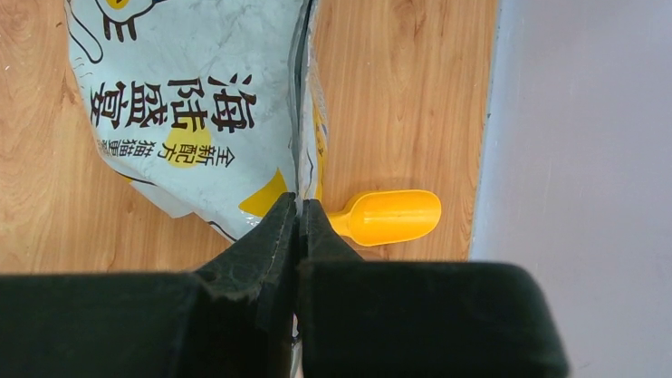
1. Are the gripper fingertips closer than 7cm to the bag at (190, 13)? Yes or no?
No
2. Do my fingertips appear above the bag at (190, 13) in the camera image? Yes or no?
No
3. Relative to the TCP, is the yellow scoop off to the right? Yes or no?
Yes
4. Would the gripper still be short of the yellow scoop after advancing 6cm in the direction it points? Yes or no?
Yes
